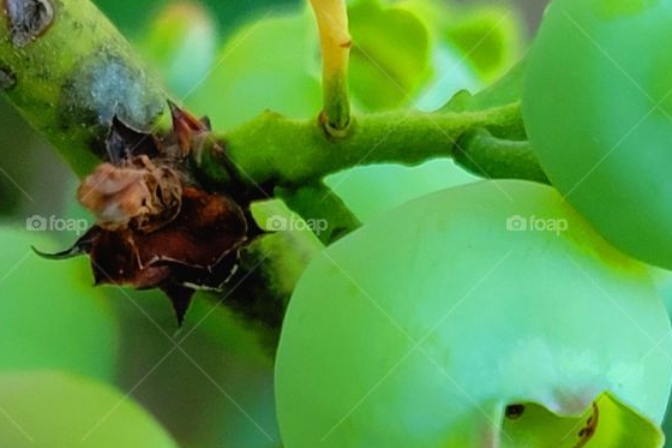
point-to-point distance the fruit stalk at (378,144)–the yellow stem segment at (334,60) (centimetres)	0.3
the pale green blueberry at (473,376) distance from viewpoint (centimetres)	4.9
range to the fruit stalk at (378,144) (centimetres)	5.5
